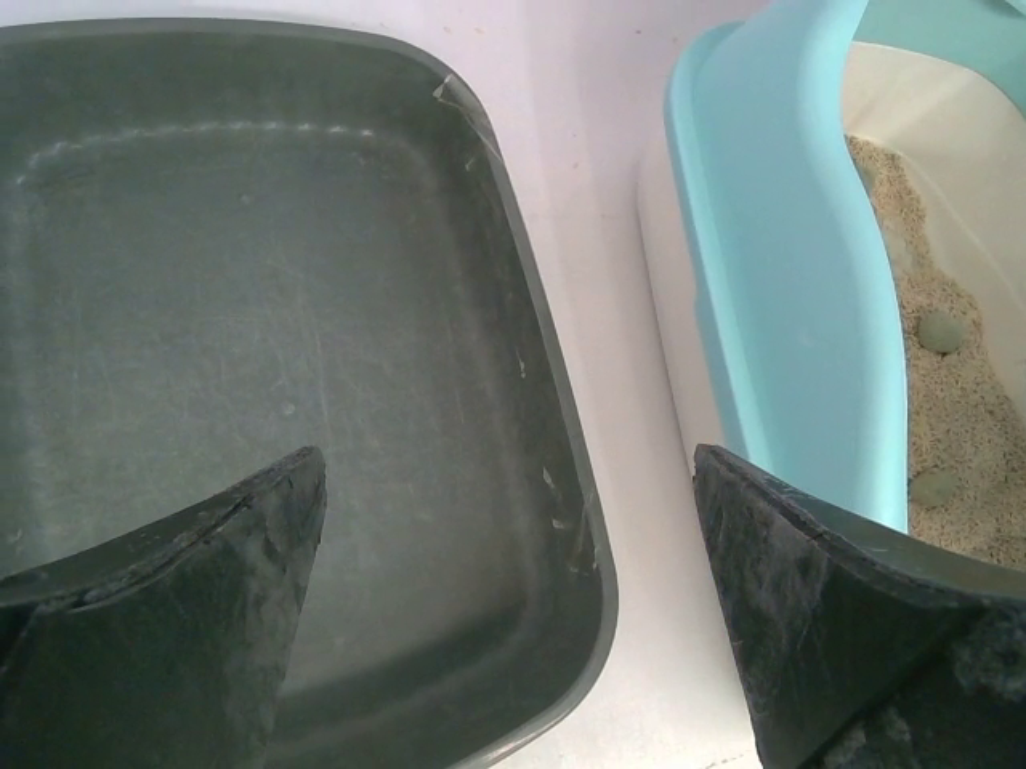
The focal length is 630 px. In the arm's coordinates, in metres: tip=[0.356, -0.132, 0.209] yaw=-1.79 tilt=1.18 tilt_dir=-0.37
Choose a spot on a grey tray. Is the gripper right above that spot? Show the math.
Grey tray: at (265, 257)
Going straight down, the gripper lands at: (395, 518)
Offset right in the picture: about -0.076 m
Offset up in the picture: about 0.137 m
Picture right, in the arm's axes = (cos(yaw), sin(yaw)) = (cos(-1.79), sin(-1.79)) = (-0.217, -0.976)
Picture up, in the arm's axes = (-sin(yaw), cos(yaw)) = (0.976, -0.217)
Move = offset right * picture right + offset up * picture up = -0.076 * (-0.217, -0.976) + 0.137 * (0.976, -0.217) = (0.150, 0.044) m
Goal = tip + move = (0.356, -0.132) + (0.150, 0.044) = (0.506, -0.088) m
Distance to move = sqrt(0.150^2 + 0.044^2) = 0.156 m
Lined up (within 0.02 m)? 0.156 >= 0.02, so no
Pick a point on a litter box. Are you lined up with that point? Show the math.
Litter box: at (763, 239)
Going straight down, the gripper lands at: (395, 518)
Offset right in the picture: about 0.153 m
Offset up in the picture: about 0.125 m
Picture right, in the arm's axes = (cos(yaw), sin(yaw)) = (cos(-1.79), sin(-1.79)) = (-0.217, -0.976)
Picture up, in the arm's axes = (-sin(yaw), cos(yaw)) = (0.976, -0.217)
Move = offset right * picture right + offset up * picture up = 0.153 * (-0.217, -0.976) + 0.125 * (0.976, -0.217) = (0.089, -0.176) m
Goal = tip + move = (0.356, -0.132) + (0.089, -0.176) = (0.445, -0.308) m
Distance to move = sqrt(0.089^2 + (-0.176)^2) = 0.197 m
Lined up (within 0.02 m)? 0.197 >= 0.02, so no
